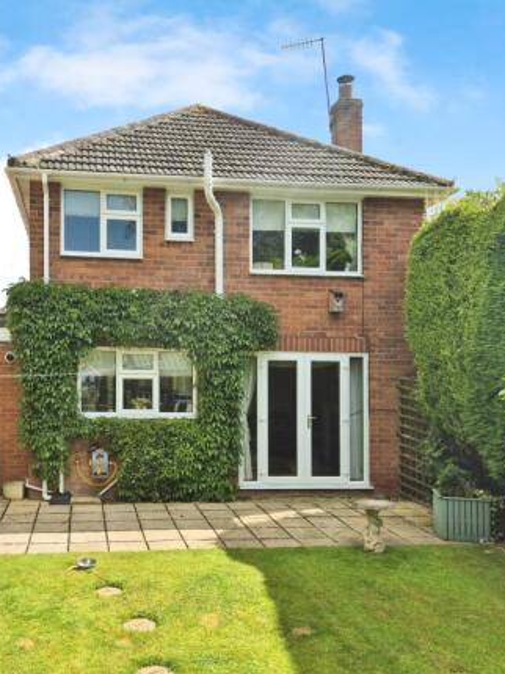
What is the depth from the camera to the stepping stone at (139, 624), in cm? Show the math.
Opposite edges: (122, 625), (156, 625)
True span across the line of sight ~ 27.5 cm
Apparent span = 156 - 122 = 34 px
Focal length ~ 610 px
Distance from the camera = focal length * true span / apparent span = 610 * 27.5 / 34 = 493.4 cm
